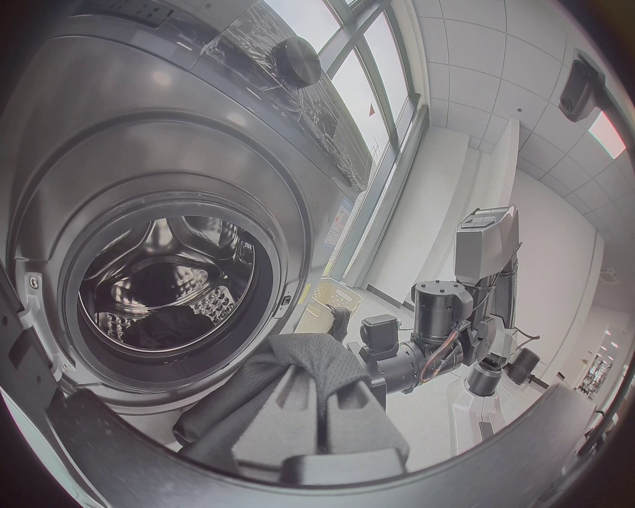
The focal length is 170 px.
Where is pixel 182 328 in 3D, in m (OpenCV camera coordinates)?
(-0.310, 0.172, 0.315)

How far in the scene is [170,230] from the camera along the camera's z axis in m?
0.34

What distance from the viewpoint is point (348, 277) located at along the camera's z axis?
2163 millimetres

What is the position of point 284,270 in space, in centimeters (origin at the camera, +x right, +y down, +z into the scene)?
(-5.8, 3.1, 30.7)

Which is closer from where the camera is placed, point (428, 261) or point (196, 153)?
point (196, 153)

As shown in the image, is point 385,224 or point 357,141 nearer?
point 357,141

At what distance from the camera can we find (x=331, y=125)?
0.703 feet

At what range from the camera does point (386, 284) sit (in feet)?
7.29

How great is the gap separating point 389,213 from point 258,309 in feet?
7.00

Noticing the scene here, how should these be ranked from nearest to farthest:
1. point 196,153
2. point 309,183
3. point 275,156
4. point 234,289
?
point 196,153 < point 275,156 < point 309,183 < point 234,289

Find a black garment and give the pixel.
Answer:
(312, 356)

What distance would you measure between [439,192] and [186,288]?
8.793 ft

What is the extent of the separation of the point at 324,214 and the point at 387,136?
197.2cm

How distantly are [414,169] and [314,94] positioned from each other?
2525 millimetres

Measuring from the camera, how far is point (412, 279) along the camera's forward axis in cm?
207.0

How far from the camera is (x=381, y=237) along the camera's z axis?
7.256 feet

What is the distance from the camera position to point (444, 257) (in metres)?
1.93

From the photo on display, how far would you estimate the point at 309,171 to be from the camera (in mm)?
234
